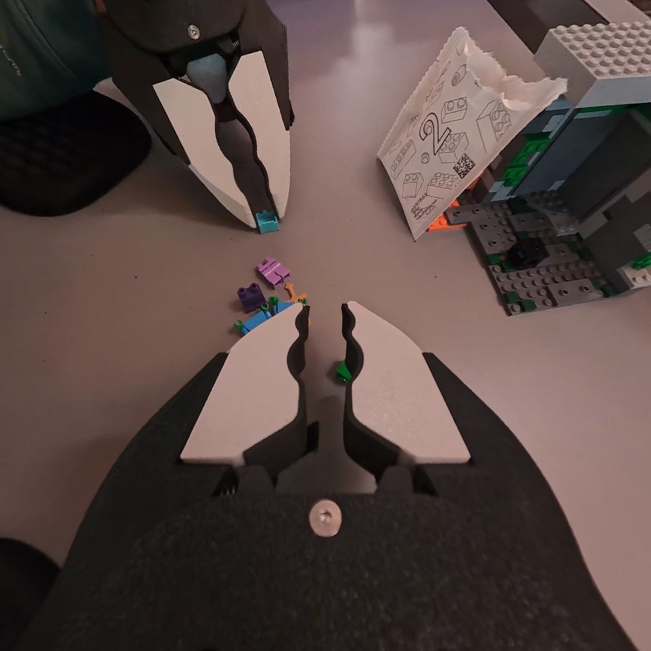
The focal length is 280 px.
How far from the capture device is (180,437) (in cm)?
6.8

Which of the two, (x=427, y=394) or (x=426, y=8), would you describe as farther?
(x=426, y=8)

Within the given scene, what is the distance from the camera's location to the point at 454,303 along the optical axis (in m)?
0.195

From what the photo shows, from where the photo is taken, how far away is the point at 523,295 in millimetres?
193

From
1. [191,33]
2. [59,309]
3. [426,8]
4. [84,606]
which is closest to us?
[84,606]

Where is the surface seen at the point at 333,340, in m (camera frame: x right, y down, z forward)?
(0.005, 0.010, 0.183)

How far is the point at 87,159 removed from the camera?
0.213 meters

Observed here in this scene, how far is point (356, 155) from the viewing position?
24.9 cm

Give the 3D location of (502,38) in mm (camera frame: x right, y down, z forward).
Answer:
(213, -346, 331)

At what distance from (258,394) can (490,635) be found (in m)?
0.063

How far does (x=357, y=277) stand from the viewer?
20.1 cm

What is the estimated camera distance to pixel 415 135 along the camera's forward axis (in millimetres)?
197

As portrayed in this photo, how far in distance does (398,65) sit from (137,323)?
14.67 inches

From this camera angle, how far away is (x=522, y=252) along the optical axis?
0.635 feet

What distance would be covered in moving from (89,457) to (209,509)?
0.505ft

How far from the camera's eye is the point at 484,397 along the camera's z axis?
0.171 meters

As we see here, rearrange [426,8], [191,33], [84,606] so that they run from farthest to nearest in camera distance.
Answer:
[426,8] → [191,33] → [84,606]

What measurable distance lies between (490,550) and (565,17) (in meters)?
0.602

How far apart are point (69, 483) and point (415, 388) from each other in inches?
7.39

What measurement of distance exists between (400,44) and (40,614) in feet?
1.581

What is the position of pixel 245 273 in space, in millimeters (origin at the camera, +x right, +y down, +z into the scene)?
(-58, -38, 200)

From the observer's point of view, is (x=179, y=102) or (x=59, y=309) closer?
(x=179, y=102)
